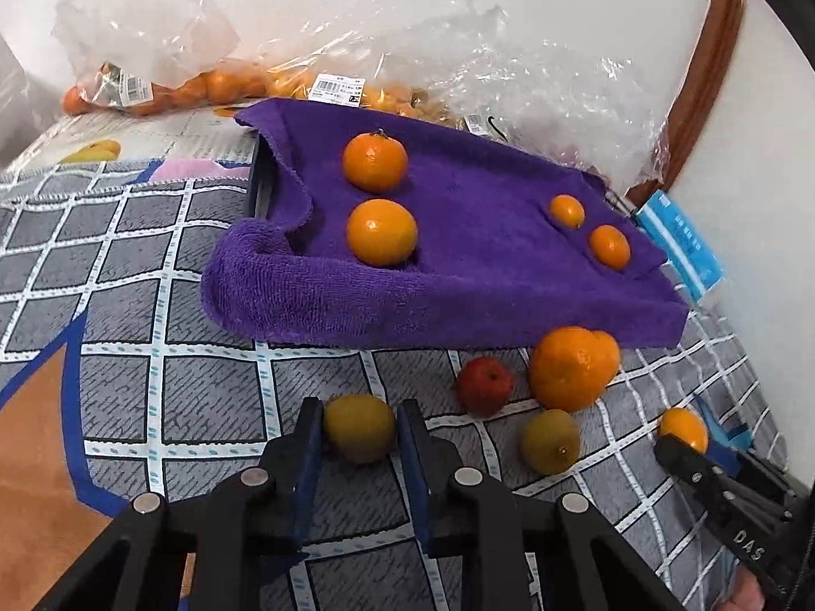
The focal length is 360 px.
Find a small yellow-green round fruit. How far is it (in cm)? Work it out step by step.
Pixel: (360, 427)
Edges: (358, 393), (361, 464)
Apparent span = √((361 − 358)² + (464 − 393)²) = 71 px
Real span ≈ 2.3 cm
Depth = focal length × real span ÷ apparent span = 360 × 2.3 ÷ 71 = 11.7 cm
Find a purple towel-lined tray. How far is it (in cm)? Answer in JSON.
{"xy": [453, 287], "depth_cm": 13.5}
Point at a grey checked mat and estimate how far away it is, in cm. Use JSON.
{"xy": [133, 264], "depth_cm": 14.5}
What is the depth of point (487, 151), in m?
0.297
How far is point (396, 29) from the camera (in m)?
0.302
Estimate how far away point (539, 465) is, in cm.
12.1
